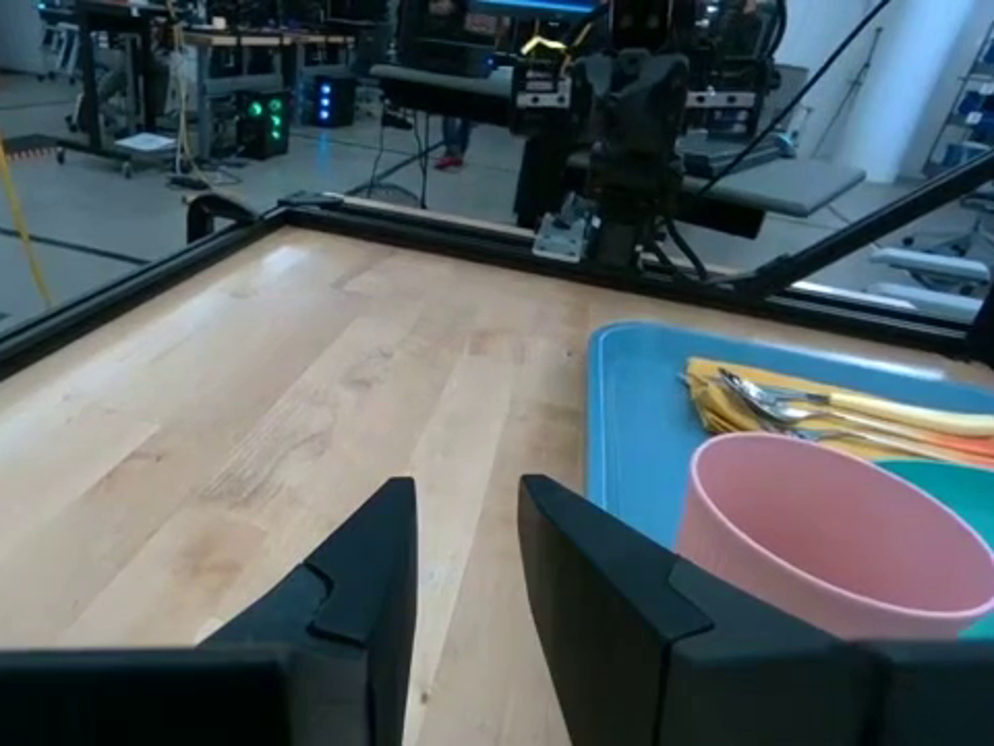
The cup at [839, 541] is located eighteen centimetres from the end effector's fingertips.
